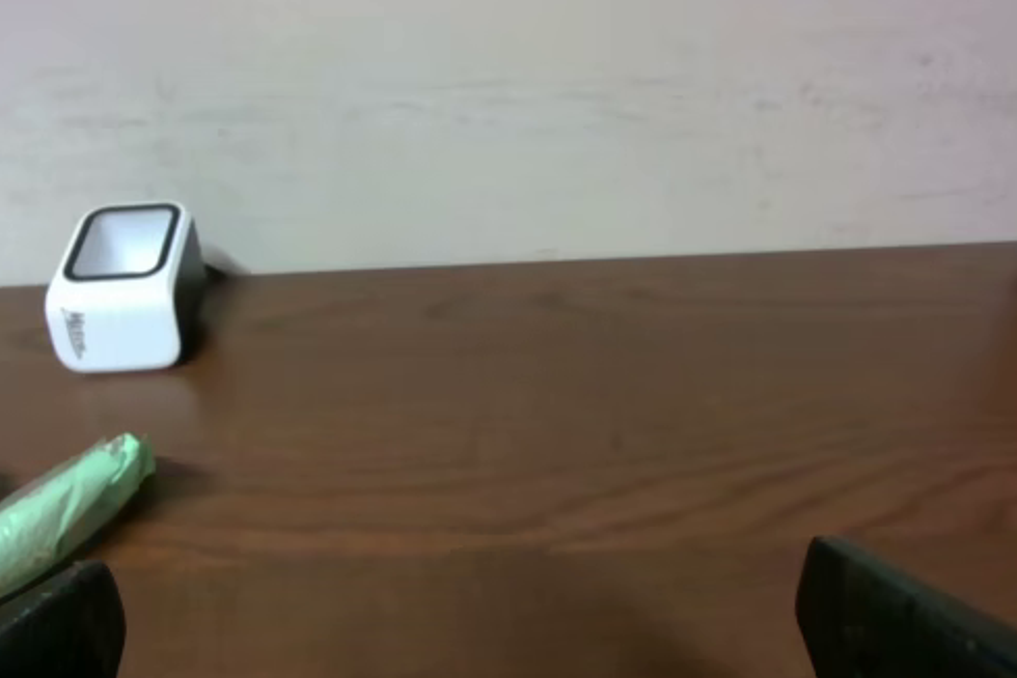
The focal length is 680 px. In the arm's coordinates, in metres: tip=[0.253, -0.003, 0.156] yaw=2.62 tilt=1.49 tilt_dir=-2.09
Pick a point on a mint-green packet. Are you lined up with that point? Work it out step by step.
Mint-green packet: pixel (1, 548)
Spot straight below the gripper: below the image
Gap right in the image ~ -0.198 m
Gap up in the image ~ 0.146 m
Image right, in the arm's axes = (cos(yaw), sin(yaw)) = (cos(2.62), sin(2.62)) = (-0.867, 0.498)
Image up, in the arm's axes = (-sin(yaw), cos(yaw)) = (-0.498, -0.867)
Move = gap right * image right + gap up * image up = -0.198 * (-0.867, 0.498) + 0.146 * (-0.498, -0.867) = (0.099, -0.225) m
Target = tip + move = (0.253, -0.003) + (0.099, -0.225) = (0.352, -0.228) m
Distance to move = sqrt(0.099**2 + (-0.225)**2) = 0.246 m
Lined up (within 0.02 m)? 0.246 >= 0.02, so no
